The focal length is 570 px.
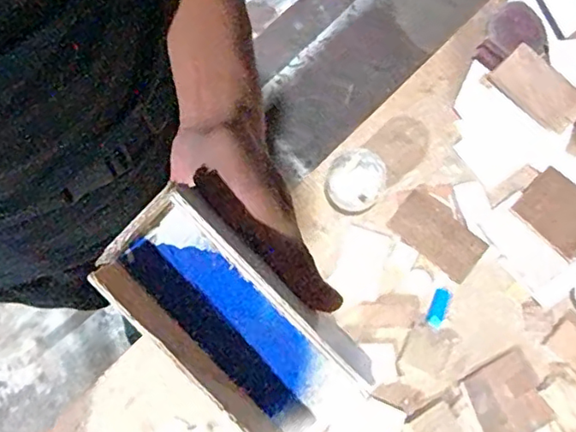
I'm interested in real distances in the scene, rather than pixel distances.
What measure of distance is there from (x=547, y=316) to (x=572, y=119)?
24.6 cm

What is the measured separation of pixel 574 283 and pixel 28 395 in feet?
3.878

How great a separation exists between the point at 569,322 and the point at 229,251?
56.8 cm

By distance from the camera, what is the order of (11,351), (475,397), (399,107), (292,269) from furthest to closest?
(11,351) → (399,107) → (475,397) → (292,269)

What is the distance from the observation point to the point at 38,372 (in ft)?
4.476

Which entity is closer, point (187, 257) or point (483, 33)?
point (187, 257)

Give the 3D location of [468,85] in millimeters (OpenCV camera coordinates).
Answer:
(236, -174, 750)

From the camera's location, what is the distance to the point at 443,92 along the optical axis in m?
0.756

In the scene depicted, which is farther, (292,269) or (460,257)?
(460,257)

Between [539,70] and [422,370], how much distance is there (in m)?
0.402

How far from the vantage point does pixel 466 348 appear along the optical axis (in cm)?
68.4

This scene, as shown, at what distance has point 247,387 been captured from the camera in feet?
0.956

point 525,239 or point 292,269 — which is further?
point 525,239

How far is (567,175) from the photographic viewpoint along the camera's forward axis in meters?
0.723

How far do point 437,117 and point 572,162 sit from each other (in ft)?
0.556

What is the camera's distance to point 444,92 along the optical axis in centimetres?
75.6

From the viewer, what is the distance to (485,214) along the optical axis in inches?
28.07

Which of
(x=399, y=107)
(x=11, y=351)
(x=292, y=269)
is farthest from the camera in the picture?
(x=11, y=351)

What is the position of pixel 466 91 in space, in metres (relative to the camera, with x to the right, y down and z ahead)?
(0.233, -0.165, 0.751)

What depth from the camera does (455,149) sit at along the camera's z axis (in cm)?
73.3

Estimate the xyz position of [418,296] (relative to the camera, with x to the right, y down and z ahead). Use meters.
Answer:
(0.152, 0.091, 0.690)

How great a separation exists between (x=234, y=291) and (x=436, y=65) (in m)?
0.574

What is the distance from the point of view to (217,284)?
29.0cm
